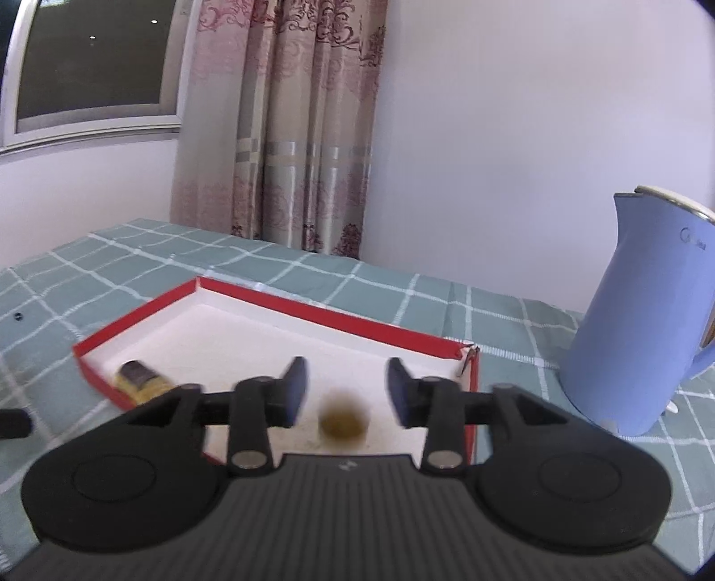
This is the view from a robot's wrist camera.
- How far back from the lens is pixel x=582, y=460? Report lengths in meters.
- ~0.046 m
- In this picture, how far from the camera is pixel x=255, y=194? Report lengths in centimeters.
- ~89.2 cm
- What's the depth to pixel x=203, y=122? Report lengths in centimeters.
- ~74.2 cm
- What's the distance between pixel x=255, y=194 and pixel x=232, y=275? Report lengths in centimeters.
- ~51.0 cm
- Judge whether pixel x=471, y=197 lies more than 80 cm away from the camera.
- yes
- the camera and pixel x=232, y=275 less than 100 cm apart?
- yes
